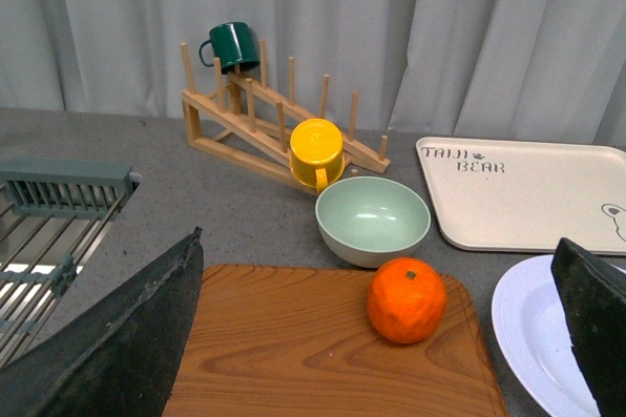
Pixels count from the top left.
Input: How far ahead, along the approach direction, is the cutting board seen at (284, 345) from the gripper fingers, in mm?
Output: 184 mm
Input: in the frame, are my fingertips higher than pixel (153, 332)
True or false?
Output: true
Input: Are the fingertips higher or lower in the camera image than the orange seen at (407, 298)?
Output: higher
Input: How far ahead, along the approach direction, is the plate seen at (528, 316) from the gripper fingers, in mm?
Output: 222 mm
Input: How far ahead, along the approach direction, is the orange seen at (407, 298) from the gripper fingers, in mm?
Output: 186 mm
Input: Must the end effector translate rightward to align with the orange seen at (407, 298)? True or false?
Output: true
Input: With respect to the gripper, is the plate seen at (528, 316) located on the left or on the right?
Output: right
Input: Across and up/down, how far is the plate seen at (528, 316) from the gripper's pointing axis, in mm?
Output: 191 mm to the right, 278 mm down
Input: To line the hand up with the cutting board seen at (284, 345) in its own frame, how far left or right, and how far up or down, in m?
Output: 0.059 m to the left, 0.273 m down
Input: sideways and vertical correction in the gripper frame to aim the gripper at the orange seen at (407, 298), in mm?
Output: 53 mm to the right, 214 mm down
